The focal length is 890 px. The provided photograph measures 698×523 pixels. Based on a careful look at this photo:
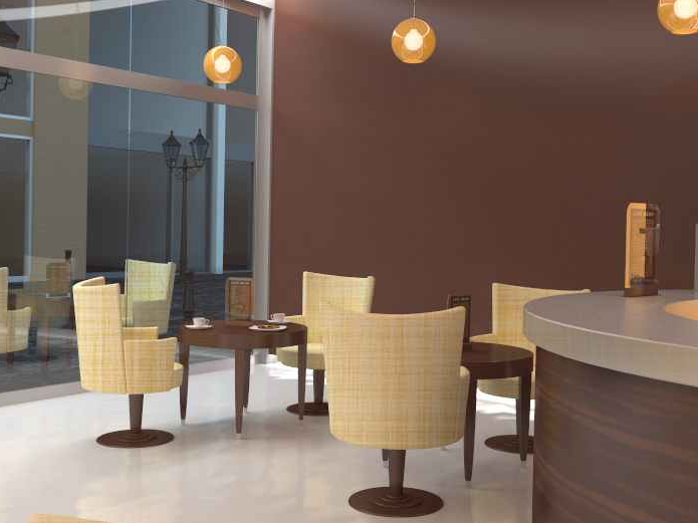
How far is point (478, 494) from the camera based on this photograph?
466 centimetres

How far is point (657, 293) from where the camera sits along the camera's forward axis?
403 centimetres

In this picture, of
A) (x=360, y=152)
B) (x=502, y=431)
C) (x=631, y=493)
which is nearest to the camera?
(x=631, y=493)

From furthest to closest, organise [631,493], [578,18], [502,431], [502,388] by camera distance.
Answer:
[578,18], [502,431], [502,388], [631,493]

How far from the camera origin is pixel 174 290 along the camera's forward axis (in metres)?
7.97

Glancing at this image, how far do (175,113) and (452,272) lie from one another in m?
2.81

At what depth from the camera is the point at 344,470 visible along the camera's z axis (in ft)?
16.7

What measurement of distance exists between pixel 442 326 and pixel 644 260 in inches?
37.7

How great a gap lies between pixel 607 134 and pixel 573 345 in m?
4.15

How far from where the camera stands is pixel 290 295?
867 centimetres

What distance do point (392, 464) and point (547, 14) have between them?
3.98 metres

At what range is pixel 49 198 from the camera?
6930mm

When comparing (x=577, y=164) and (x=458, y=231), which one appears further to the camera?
(x=458, y=231)

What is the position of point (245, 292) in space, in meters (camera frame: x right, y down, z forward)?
(-0.71, 0.21, 6.17)

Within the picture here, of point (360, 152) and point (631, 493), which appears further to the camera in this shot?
point (360, 152)

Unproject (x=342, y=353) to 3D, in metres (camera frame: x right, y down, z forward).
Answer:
(-0.03, 0.44, 4.23)

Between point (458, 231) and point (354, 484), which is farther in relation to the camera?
point (458, 231)

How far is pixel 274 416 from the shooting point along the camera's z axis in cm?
649

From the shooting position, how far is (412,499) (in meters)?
4.49

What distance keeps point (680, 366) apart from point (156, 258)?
6083 mm

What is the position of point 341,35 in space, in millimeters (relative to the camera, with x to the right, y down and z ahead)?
(-65, -2097, 8221)

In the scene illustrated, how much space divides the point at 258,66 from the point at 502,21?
8.68 ft

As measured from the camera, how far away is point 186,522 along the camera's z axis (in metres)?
4.17
